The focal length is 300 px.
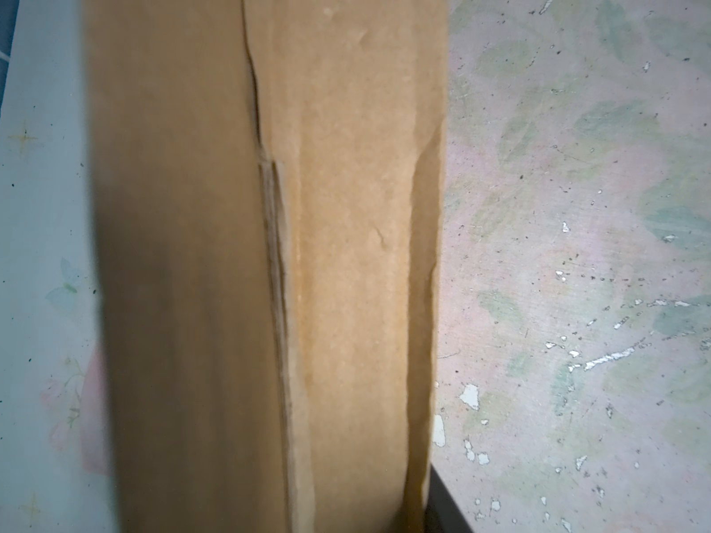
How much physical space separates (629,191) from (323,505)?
0.862 feet

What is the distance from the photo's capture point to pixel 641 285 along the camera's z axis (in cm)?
20.2

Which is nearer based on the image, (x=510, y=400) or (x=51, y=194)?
(x=510, y=400)

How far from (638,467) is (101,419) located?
424 mm

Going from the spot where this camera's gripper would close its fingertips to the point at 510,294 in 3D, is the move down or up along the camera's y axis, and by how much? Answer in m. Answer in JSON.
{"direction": "up", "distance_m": 0.038}

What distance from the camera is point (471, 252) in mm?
222

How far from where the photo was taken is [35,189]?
11.60 inches

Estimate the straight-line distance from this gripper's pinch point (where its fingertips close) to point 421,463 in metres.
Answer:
0.03

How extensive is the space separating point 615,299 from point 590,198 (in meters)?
0.07

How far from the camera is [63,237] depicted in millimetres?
284

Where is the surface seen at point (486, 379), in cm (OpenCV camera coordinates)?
(9.4, 7.7, 21.0)

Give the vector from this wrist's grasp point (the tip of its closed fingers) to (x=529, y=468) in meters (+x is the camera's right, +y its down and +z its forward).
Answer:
(0.123, 0.074, 0.110)

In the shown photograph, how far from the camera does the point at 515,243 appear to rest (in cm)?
21.8

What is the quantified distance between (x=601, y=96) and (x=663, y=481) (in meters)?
0.24

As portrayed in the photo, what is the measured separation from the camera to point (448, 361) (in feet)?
0.71

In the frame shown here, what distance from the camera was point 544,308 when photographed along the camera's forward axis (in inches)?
8.26

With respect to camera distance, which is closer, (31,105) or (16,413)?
(16,413)

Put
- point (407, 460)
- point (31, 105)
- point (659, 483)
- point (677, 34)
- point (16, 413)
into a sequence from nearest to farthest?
1. point (407, 460)
2. point (659, 483)
3. point (677, 34)
4. point (16, 413)
5. point (31, 105)

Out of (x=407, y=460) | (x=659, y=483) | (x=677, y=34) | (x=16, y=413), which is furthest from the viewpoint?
(x=16, y=413)

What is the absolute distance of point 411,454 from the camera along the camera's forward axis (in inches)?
2.54

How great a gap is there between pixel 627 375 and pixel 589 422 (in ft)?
0.13

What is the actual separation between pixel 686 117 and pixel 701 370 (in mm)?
156

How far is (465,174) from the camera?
0.23m

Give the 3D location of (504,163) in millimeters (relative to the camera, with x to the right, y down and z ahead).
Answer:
(108, -69, 225)

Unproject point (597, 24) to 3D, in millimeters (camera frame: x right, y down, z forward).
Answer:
(169, -157, 226)

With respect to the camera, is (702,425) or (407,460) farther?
(702,425)

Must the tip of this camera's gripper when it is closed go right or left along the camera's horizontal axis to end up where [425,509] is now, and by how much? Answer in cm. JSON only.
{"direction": "right", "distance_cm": 1.7}
